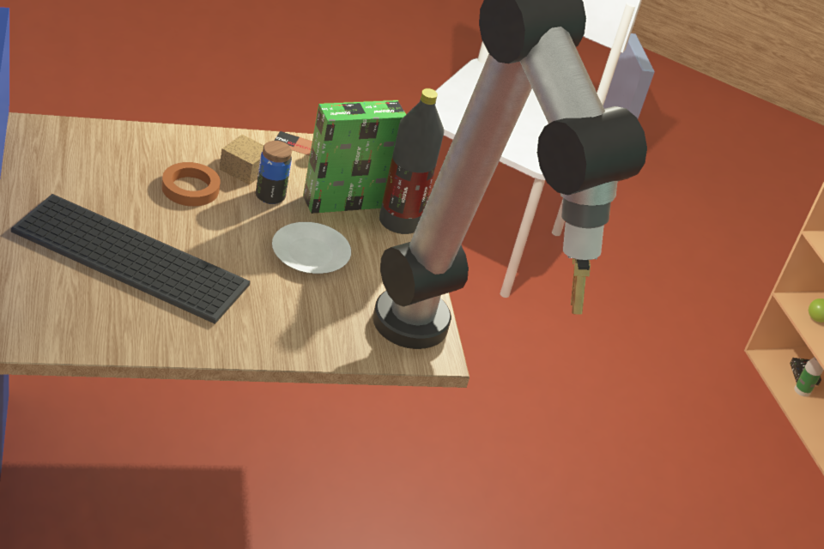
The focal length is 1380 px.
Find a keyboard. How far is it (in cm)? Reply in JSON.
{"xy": [132, 257], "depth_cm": 254.1}
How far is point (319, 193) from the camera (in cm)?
274.0
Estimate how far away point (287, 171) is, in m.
2.727
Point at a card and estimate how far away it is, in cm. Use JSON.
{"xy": [295, 142], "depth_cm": 294.3}
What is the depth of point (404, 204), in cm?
272.6
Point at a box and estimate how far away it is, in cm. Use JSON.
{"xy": [351, 155], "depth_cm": 270.3}
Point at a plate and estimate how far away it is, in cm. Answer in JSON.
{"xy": [312, 247], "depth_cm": 268.2}
